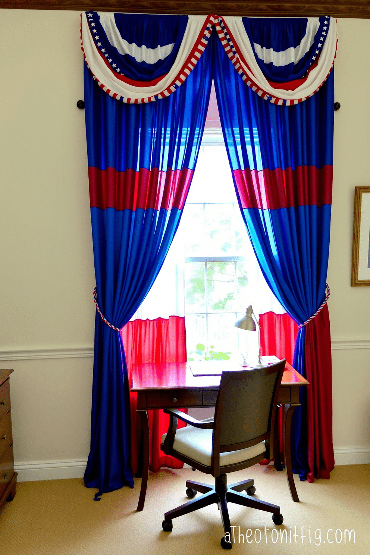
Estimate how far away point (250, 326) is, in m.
2.629
